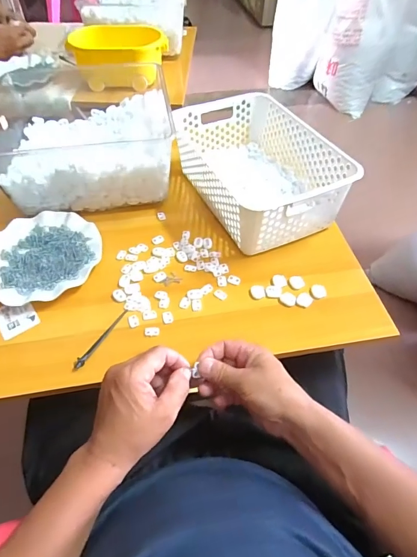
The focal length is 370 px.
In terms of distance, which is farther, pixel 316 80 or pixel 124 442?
pixel 316 80

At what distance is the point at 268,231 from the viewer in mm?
544

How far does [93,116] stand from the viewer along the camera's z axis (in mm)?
758

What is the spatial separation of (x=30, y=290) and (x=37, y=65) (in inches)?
32.54

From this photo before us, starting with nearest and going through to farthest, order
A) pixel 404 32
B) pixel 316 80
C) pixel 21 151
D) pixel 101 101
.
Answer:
pixel 21 151 → pixel 101 101 → pixel 404 32 → pixel 316 80

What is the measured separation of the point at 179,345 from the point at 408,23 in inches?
78.26

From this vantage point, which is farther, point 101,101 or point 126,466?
point 101,101

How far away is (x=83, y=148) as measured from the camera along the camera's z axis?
2.206 feet

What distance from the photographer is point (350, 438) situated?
1.159 ft

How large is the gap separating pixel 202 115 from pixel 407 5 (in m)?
1.594

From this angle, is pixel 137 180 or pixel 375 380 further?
pixel 375 380

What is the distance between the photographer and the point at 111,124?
0.731 m

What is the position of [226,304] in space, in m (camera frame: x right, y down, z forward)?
(0.026, 0.038, 0.529)

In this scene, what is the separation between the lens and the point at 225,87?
2.045 metres

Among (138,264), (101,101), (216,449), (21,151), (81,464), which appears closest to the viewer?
(81,464)

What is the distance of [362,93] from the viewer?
6.037 ft

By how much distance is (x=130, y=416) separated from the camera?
0.347 m

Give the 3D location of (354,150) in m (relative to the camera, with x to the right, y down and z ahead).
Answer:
(0.786, -0.692, 1.983)

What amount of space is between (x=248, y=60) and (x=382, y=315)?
225.8 cm

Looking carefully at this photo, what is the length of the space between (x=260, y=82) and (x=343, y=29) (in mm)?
539

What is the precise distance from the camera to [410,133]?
1711 millimetres

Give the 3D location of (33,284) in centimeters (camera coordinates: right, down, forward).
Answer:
(-25.7, 0.8, 54.0)

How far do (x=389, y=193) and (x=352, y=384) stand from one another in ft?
4.125
